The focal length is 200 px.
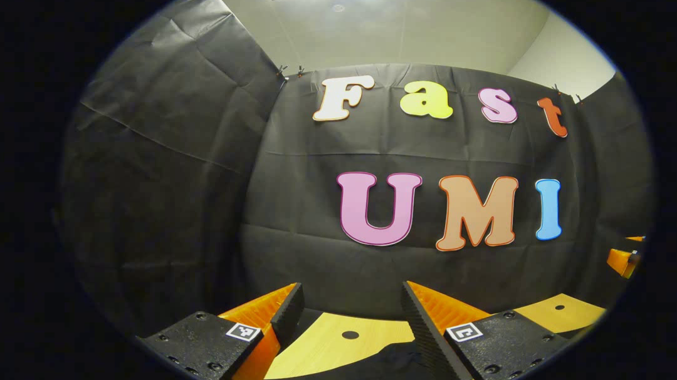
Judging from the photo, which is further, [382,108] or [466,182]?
[382,108]

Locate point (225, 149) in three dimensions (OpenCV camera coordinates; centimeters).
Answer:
(-44.1, -17.7, 66.9)

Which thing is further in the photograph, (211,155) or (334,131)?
(334,131)

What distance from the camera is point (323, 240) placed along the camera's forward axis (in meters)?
0.682

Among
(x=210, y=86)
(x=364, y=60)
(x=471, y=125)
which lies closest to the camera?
(x=210, y=86)

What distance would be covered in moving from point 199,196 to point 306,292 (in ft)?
1.808

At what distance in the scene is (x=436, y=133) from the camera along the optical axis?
0.675 m

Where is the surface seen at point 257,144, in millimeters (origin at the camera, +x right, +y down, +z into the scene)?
(-388, -242, 872)

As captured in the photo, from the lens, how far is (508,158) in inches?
21.48

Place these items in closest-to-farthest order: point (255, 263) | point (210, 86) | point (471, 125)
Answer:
point (210, 86) < point (471, 125) < point (255, 263)

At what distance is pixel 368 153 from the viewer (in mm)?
738

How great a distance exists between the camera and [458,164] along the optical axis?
2.016ft

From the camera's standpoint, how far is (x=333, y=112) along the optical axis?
33.69 inches

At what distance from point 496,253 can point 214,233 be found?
3.386ft

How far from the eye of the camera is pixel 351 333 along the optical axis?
472 millimetres

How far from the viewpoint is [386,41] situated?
1451 millimetres

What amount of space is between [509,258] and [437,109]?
0.746 m

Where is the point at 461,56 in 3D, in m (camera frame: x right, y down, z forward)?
(1.259, -1.634, 1.318)

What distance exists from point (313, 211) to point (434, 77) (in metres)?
0.916

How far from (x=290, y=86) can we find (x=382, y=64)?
545 millimetres

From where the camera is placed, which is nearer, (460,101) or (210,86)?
(210,86)

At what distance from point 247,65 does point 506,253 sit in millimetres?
1403

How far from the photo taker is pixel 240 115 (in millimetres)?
724
